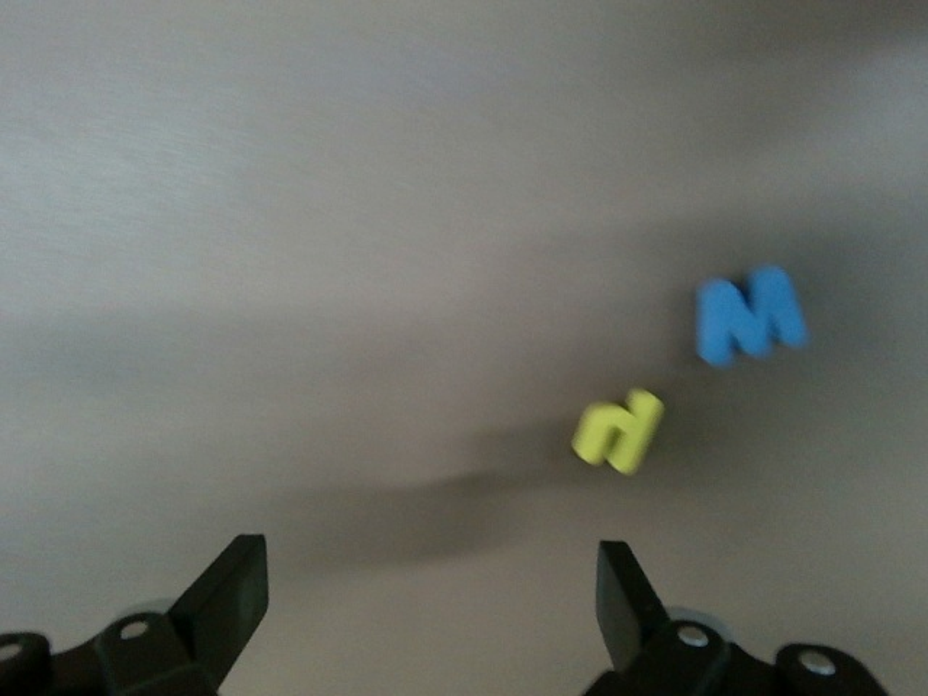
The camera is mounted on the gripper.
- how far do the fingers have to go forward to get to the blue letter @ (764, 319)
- Moving straight along its axis, the tool tip reaches the level of the blue letter @ (764, 319) after 54 millimeters.
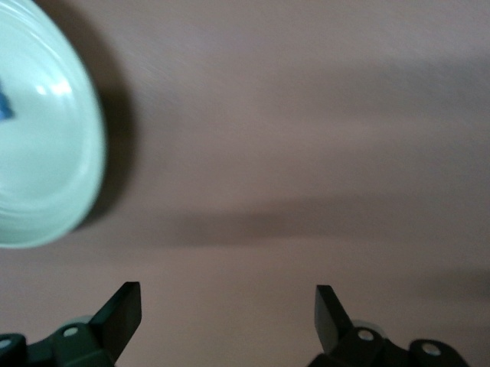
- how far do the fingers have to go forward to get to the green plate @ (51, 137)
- Moving straight along its axis, the tool tip reaches the level of the green plate @ (51, 137) after 69 millimeters.
